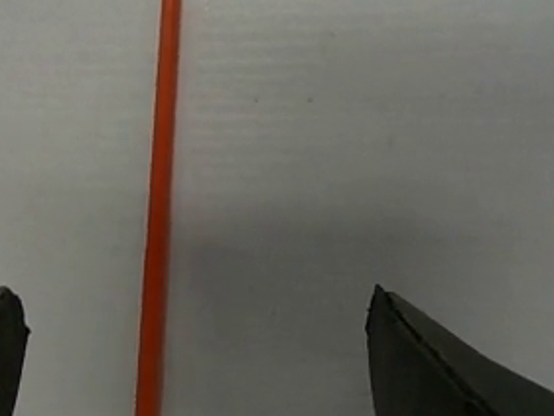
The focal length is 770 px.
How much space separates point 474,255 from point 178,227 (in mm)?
81

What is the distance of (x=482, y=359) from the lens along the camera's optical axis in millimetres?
109

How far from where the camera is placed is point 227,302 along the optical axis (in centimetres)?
22.2

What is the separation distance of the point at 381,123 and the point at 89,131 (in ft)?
0.26

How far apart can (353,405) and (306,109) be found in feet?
0.29

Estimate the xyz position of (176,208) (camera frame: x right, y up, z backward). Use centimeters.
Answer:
(-2.8, 0.0, -21.4)

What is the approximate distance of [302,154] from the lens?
0.680 feet

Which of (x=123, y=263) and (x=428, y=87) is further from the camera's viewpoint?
(x=123, y=263)

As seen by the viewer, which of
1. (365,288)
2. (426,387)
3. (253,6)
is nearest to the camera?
(426,387)

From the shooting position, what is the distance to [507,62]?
19.6 cm

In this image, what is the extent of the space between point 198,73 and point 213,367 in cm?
8.7

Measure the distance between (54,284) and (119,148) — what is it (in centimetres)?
4.7

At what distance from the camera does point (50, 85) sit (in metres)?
0.21

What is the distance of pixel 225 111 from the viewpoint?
20.5 centimetres

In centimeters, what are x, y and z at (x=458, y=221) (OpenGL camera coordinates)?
(4.8, -0.4, -20.9)

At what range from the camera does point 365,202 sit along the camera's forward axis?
21.0cm

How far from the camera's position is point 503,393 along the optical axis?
96 mm

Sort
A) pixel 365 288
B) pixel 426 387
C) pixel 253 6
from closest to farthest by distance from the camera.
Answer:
1. pixel 426 387
2. pixel 253 6
3. pixel 365 288

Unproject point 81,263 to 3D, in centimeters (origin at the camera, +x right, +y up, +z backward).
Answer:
(-5.7, -1.6, -22.2)

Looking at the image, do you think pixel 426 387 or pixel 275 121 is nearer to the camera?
pixel 426 387

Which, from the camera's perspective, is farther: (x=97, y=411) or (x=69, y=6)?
(x=97, y=411)

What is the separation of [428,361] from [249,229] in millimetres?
110

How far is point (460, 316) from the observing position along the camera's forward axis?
218 millimetres
